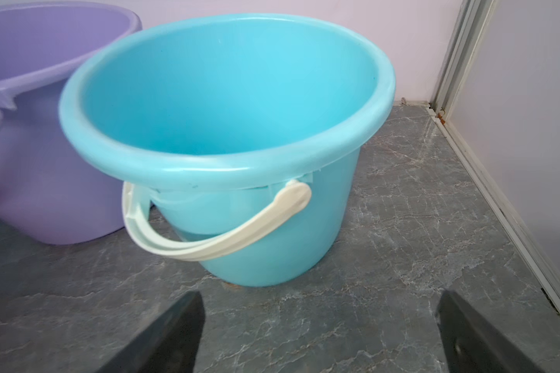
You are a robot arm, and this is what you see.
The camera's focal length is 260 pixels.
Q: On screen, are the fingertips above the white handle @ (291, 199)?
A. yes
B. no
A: B
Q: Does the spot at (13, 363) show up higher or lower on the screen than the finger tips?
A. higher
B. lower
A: B
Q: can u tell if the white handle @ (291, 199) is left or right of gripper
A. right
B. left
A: B
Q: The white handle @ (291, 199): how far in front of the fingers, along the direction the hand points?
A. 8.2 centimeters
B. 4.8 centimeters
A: B
